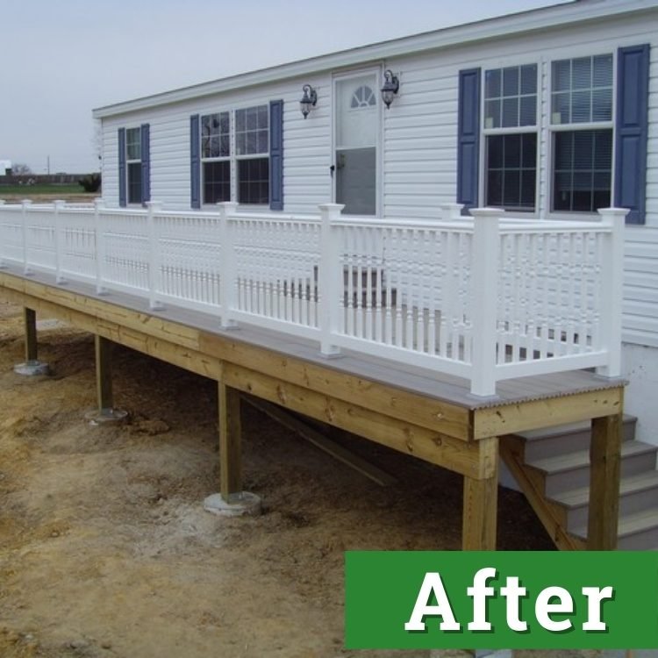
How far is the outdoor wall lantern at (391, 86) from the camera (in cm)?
914.1
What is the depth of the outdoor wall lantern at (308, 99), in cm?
1035.2
